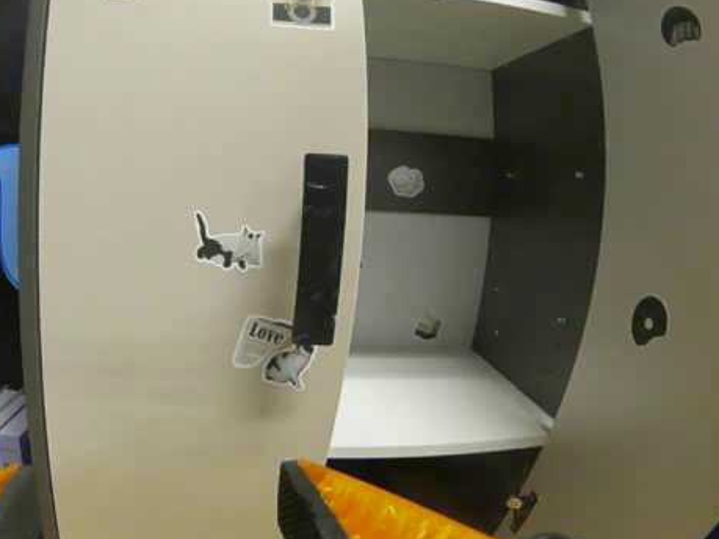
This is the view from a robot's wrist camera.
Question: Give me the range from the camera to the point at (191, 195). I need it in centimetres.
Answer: approximately 34.9 centimetres

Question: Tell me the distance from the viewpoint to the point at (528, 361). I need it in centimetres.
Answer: approximately 59.6 centimetres

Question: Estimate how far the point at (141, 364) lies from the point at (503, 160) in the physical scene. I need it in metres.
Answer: approximately 0.542 metres

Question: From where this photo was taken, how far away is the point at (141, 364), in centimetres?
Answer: approximately 37.1 centimetres

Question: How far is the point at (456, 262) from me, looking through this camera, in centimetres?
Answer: approximately 70.9 centimetres

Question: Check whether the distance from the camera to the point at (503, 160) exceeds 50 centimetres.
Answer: yes

